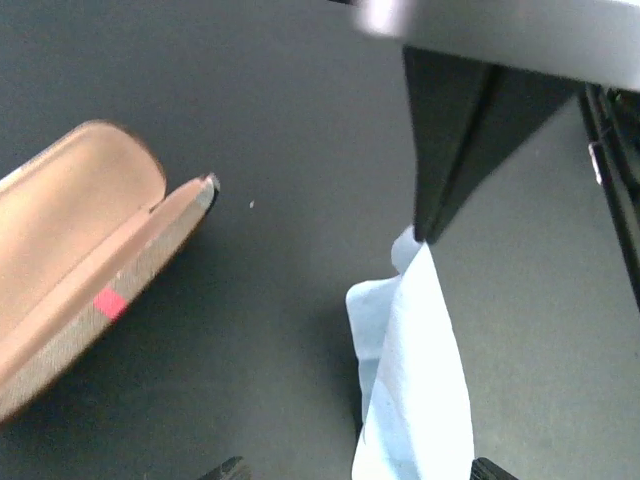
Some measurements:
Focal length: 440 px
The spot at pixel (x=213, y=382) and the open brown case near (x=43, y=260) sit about 0.108m from each other.
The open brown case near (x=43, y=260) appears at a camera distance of 0.237m.
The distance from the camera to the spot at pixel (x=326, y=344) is 0.245m.
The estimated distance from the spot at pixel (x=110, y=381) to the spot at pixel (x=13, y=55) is 0.275m.
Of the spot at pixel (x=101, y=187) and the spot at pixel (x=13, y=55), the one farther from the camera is the spot at pixel (x=13, y=55).
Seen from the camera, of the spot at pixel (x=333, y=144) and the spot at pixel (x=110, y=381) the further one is the spot at pixel (x=333, y=144).
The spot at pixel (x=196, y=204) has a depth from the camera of 0.228m.
